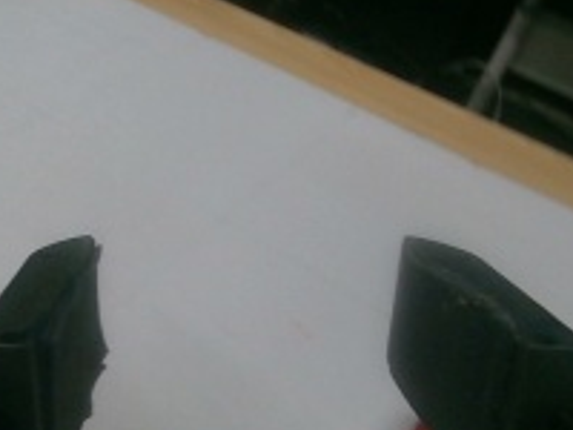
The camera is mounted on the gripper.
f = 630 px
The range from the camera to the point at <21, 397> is 2.6 inches.
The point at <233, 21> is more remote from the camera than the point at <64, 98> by 6.6 inches.
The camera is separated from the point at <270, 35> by 20.0 inches.
